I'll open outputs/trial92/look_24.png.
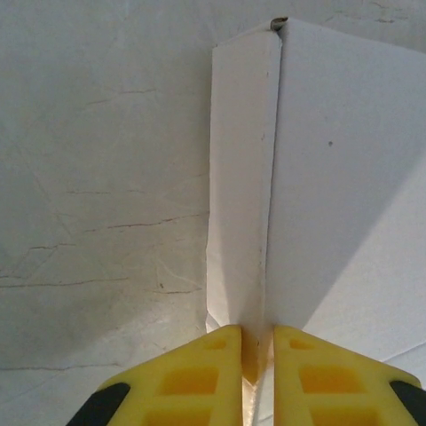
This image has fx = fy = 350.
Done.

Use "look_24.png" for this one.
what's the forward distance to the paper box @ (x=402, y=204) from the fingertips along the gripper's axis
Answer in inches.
1.2 inches
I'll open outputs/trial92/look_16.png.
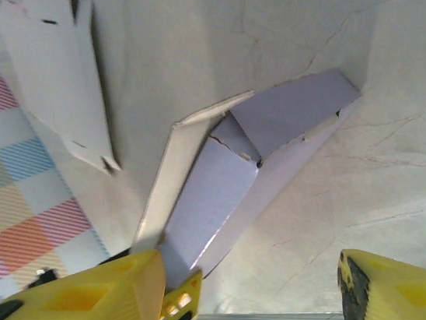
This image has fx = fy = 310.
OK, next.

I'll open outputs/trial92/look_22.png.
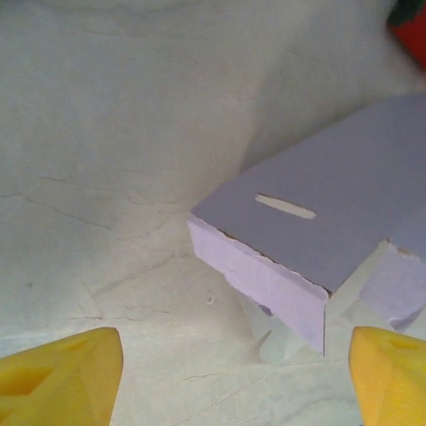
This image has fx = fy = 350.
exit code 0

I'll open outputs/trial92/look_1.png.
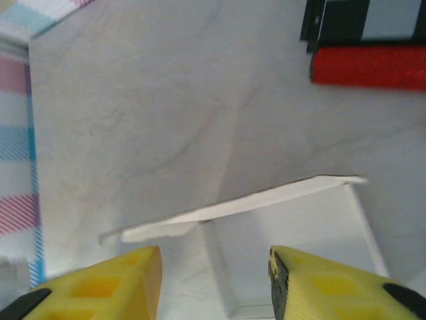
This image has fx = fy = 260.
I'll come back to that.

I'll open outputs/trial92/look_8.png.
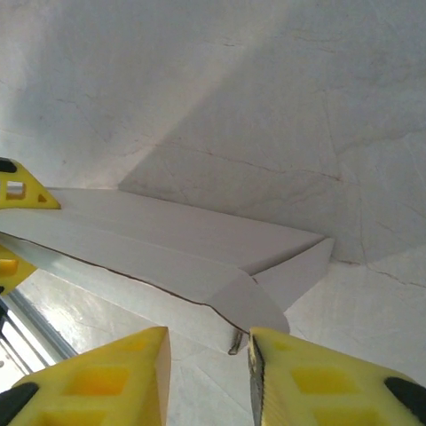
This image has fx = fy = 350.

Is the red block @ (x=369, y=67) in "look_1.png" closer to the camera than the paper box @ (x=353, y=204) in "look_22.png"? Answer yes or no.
no
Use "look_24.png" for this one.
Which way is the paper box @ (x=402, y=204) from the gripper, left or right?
right
